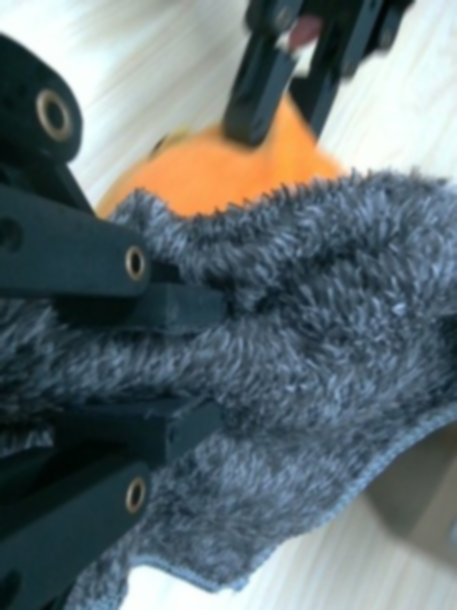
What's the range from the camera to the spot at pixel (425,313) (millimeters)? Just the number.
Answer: 96
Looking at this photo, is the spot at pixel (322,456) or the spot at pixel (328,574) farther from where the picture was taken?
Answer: spot at pixel (328,574)
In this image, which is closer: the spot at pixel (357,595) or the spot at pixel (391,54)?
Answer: spot at pixel (357,595)
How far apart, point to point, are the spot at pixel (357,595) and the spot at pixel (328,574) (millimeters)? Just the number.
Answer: 33
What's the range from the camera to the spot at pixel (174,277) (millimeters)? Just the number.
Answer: 87
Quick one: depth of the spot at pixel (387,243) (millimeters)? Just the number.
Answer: 94
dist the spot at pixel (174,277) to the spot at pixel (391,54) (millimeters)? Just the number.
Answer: 387
